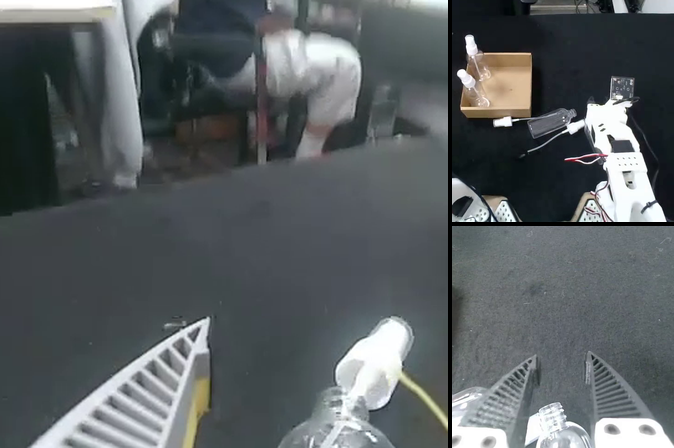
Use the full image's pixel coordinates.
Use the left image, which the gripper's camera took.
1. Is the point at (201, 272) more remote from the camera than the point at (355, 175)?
Nope
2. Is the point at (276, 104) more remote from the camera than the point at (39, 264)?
Yep
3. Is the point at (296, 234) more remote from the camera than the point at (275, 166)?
Nope
